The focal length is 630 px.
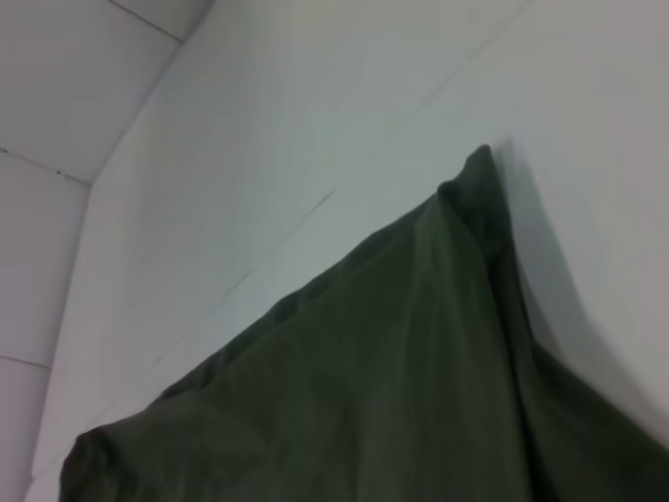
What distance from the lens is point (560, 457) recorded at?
0.25 m

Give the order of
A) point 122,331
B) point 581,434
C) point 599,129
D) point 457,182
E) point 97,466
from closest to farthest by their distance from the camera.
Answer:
point 581,434
point 599,129
point 457,182
point 97,466
point 122,331

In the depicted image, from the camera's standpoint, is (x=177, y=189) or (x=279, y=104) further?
(x=177, y=189)

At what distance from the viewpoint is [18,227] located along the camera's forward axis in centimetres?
116.2

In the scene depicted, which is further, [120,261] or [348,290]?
[120,261]

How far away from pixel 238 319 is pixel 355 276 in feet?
0.56

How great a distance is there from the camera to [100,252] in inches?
40.70

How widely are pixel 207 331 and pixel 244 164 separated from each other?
0.578 feet

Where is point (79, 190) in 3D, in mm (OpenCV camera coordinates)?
(-518, -127, 1270)

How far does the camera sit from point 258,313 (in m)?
0.51

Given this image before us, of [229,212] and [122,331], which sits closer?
[229,212]

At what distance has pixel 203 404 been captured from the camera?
0.51 meters

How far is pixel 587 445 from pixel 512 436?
0.03 metres

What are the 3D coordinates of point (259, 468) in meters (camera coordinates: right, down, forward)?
(-0.054, 0.142, 0.424)

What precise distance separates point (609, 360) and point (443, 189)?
0.12m

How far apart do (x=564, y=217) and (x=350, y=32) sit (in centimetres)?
32.2

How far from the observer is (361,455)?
0.34 metres

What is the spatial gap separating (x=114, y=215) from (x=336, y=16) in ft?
1.98

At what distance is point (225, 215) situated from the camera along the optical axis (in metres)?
0.64

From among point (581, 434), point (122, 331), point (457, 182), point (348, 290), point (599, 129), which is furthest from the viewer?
point (122, 331)

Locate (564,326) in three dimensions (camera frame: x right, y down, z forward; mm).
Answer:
(96, 31, 272)

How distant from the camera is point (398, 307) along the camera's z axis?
35.3 centimetres

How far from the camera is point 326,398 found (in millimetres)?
388
